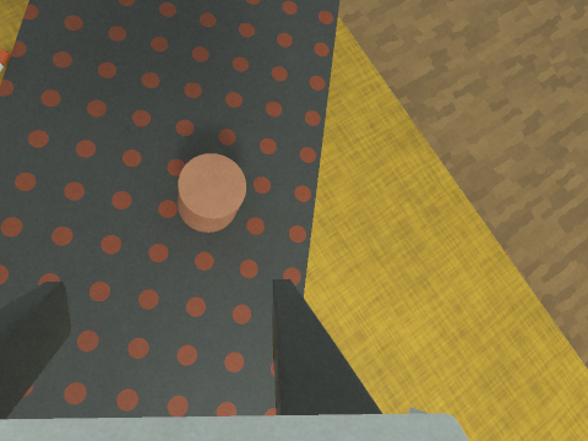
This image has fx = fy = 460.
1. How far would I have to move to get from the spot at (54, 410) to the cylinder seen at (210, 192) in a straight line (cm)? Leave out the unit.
17.3
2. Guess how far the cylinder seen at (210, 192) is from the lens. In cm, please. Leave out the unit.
30.4
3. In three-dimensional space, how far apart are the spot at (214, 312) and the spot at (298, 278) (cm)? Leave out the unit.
6.8
